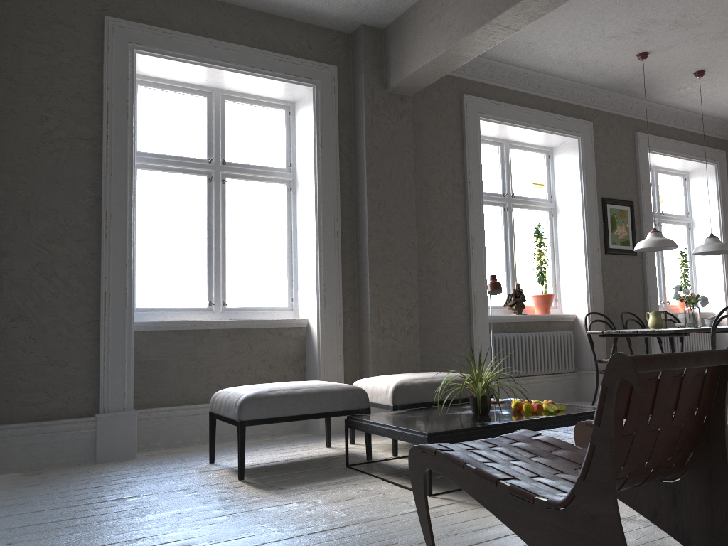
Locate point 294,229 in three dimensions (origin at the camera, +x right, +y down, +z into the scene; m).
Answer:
(-0.81, -0.36, 5.30)

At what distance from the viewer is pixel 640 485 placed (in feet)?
6.01

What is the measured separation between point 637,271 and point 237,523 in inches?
223

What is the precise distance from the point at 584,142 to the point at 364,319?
132 inches

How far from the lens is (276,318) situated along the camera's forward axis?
5.14 m

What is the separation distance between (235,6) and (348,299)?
2422 mm

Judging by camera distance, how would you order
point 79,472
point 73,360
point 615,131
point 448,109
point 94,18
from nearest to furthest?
point 79,472 < point 73,360 < point 94,18 < point 448,109 < point 615,131

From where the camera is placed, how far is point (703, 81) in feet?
21.7

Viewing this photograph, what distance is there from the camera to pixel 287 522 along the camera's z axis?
262cm

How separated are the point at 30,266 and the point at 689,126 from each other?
733 centimetres

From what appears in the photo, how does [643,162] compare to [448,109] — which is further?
[643,162]

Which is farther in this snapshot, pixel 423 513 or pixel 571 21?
pixel 571 21

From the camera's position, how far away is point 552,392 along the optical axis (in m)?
6.45

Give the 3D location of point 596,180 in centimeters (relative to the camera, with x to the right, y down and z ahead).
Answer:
(222, -100, 681)

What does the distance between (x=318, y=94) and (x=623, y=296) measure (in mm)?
3985

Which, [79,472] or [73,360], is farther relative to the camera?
[73,360]

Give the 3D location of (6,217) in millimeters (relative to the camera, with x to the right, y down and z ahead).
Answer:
(-2382, -345, 3894)

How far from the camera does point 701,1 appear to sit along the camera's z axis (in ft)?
16.3

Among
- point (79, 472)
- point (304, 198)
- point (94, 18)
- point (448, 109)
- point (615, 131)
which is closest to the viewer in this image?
point (79, 472)

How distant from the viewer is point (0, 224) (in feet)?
12.7

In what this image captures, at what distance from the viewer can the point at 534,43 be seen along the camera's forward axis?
563cm

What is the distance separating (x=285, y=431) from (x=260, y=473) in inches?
53.8

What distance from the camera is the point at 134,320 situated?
457 centimetres
